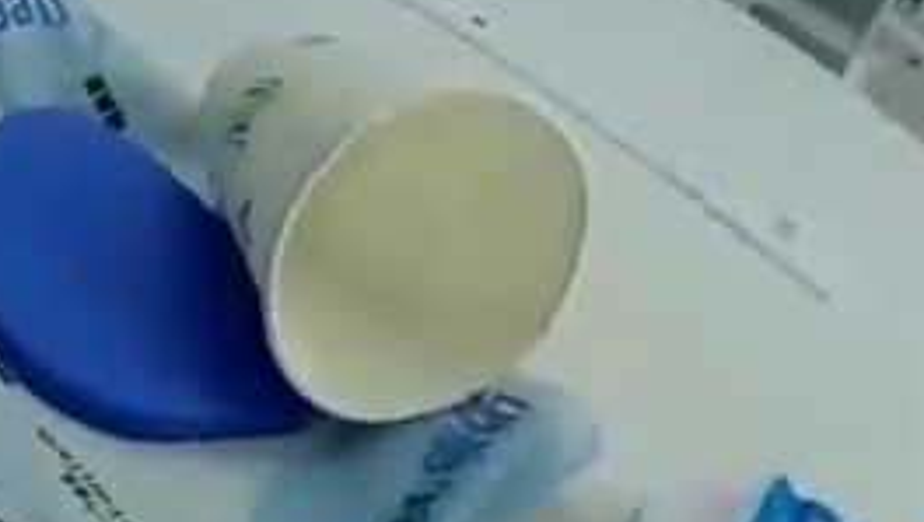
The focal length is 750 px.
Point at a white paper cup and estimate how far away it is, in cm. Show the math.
Position in the image: (407, 211)
Edges: (251, 263), (569, 143)
Size in the image = √((569 − 251)² + (263 − 143)²) = 340 px
Physical size ≈ 6.1 cm
Distance = focal length × physical size / size in the image = 750 × 6.1 / 340 = 13.5 cm
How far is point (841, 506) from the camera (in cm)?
20.2
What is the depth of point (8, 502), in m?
0.106
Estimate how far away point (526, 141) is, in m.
0.131
